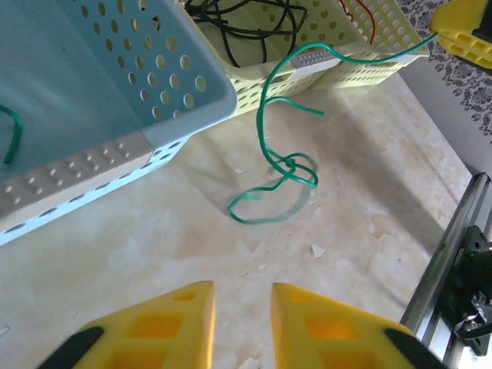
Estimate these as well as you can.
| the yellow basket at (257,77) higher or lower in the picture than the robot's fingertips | higher |
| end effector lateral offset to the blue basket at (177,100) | left 0.041 m |
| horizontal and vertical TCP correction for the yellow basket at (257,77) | right 0.008 m, up 0.052 m |
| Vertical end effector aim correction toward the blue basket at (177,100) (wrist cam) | up |
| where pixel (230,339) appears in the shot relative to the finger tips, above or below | below |
